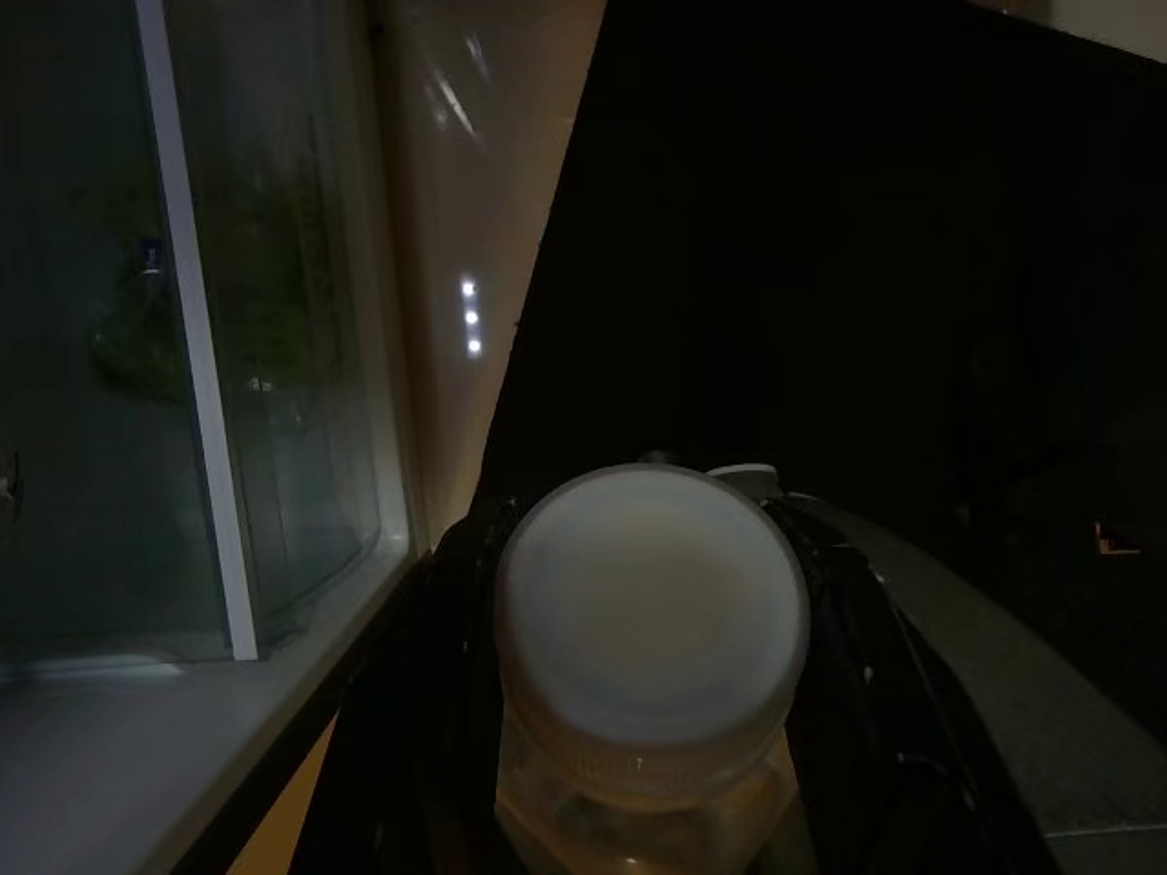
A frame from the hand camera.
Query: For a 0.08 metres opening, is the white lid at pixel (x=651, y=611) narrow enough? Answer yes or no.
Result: yes
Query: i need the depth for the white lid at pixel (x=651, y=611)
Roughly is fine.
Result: 8 centimetres
